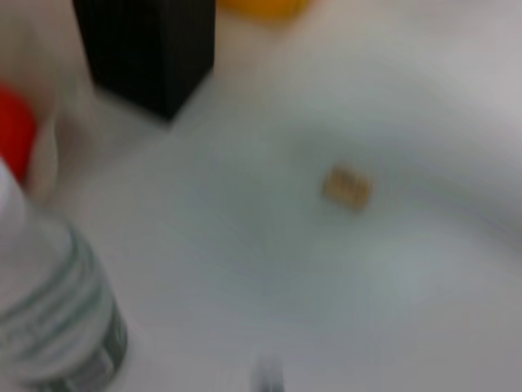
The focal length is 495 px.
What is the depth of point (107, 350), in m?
0.257
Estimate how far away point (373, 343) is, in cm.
30.6
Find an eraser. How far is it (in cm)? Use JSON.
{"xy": [347, 185], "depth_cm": 36.1}
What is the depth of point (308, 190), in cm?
35.8
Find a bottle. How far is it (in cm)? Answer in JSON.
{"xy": [48, 310], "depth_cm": 19.8}
